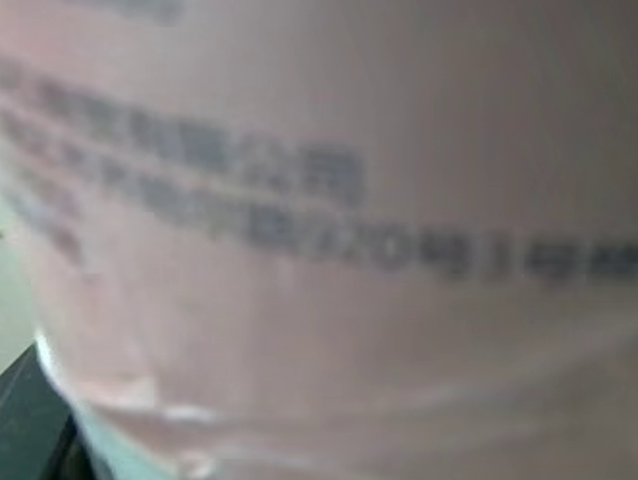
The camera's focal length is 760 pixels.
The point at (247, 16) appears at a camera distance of 47 mm.
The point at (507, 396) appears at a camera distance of 51 mm.
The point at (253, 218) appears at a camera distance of 53 mm.
